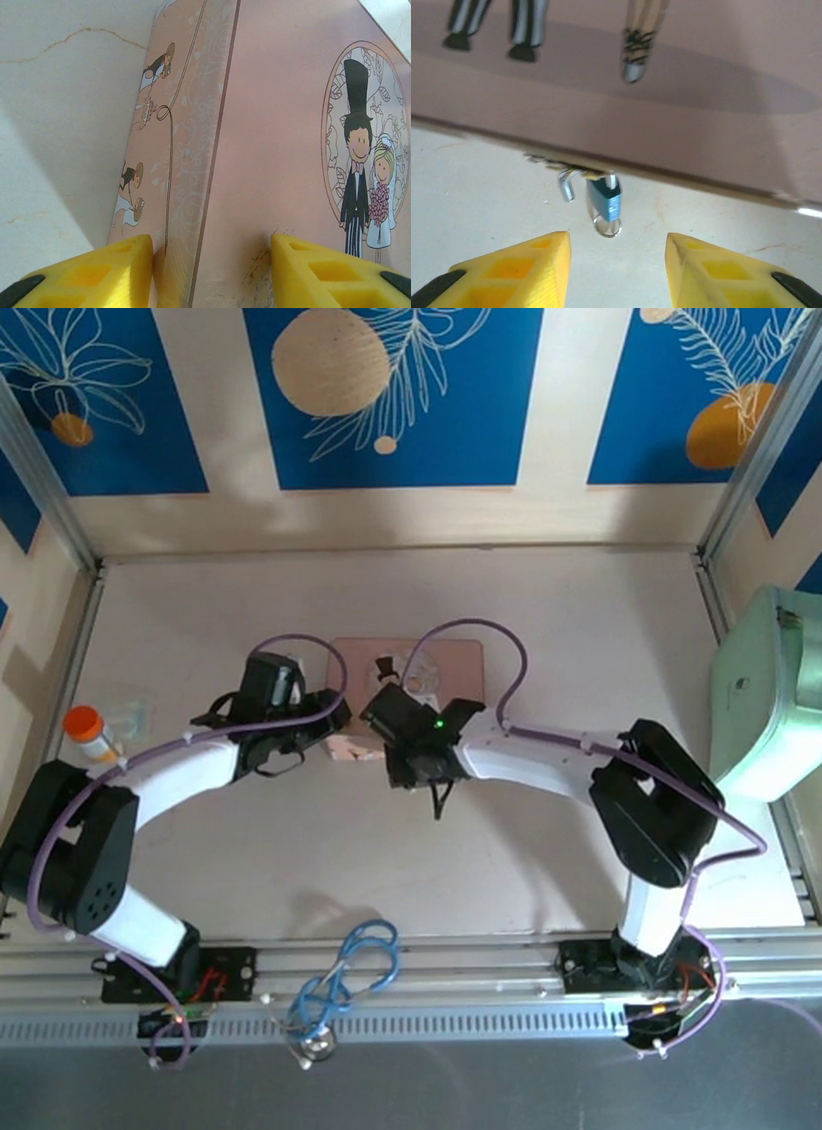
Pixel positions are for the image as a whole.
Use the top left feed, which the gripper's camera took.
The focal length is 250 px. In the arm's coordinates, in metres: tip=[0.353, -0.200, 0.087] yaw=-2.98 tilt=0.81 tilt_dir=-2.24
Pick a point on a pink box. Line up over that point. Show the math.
Pink box: at (276, 147)
Going straight down, the gripper lands at: (209, 247)
Offset right in the picture ≈ 0.021 m
Offset up in the picture ≈ 0.037 m
Picture right, in the arm's axes = (cos(yaw), sin(yaw)) = (cos(-2.98), sin(-2.98)) = (-0.987, -0.161)
Picture up, in the arm's axes = (-sin(yaw), cos(yaw)) = (0.161, -0.987)
Move = offset right × picture right + offset up × picture up = 0.021 × (-0.987, -0.161) + 0.037 × (0.161, -0.987) = (-0.015, -0.040) m
Goal = tip + move = (0.353, -0.200) + (-0.015, -0.040) = (0.338, -0.240) m
Distance to move = √((-0.015)² + (-0.040)²) = 0.043 m
Lined up before the move (within 0.02 m)? 0.043 ≥ 0.02, so no
